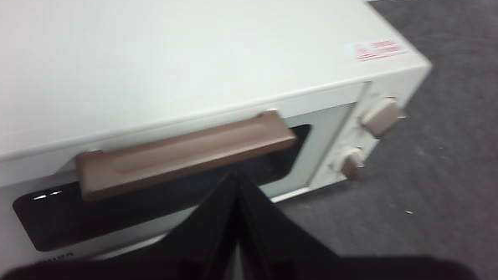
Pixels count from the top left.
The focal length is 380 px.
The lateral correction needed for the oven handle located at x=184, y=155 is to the left.
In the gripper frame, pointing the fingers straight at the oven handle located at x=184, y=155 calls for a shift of 3.2 cm to the left and 3.4 cm down.
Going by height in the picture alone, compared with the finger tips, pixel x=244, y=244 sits lower.
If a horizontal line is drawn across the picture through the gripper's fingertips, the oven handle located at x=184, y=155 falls above it.
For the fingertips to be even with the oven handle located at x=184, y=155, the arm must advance 9.8 cm.
